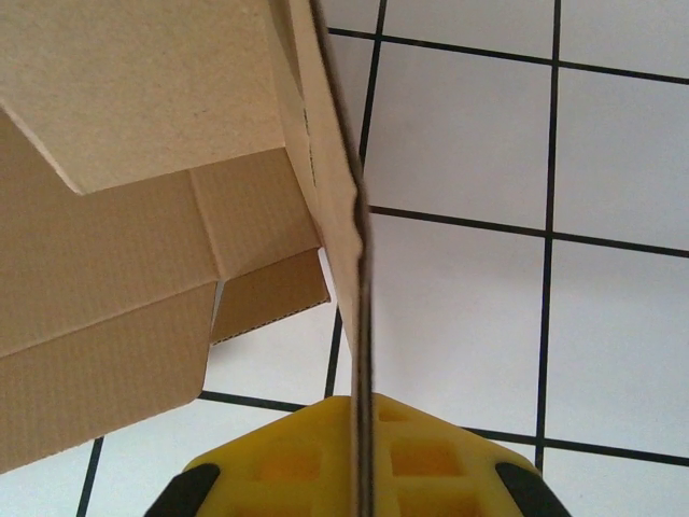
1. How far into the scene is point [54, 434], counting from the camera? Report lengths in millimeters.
172 millimeters.
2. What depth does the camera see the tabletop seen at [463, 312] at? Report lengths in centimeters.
20.7 centimeters.
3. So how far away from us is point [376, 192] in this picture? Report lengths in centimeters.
21.8 centimeters.
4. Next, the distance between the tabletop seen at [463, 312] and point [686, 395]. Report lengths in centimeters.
11.3 centimeters.
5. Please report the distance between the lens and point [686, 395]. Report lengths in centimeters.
20.2 centimeters.
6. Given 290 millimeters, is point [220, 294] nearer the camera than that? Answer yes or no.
Yes.
